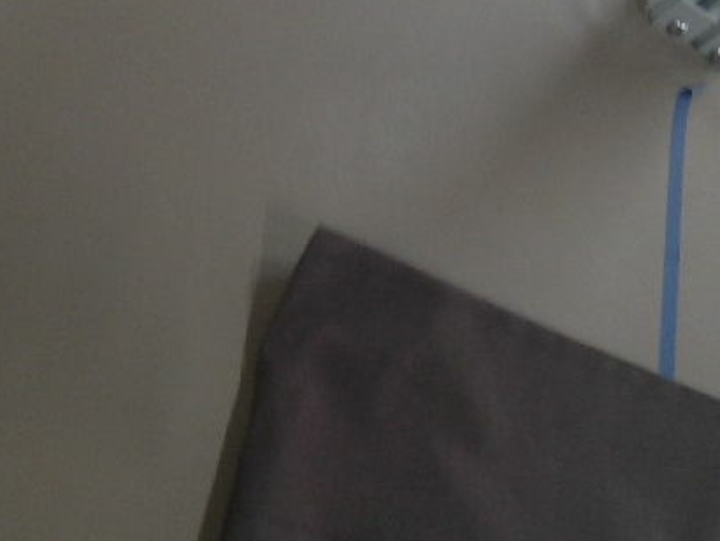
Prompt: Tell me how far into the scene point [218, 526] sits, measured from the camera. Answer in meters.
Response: 0.258 meters

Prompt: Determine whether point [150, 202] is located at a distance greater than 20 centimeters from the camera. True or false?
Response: true

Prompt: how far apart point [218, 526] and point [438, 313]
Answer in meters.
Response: 0.121 meters

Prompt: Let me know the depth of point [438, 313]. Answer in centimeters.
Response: 32.5 centimeters

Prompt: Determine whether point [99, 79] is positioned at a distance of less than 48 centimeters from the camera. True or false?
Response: true

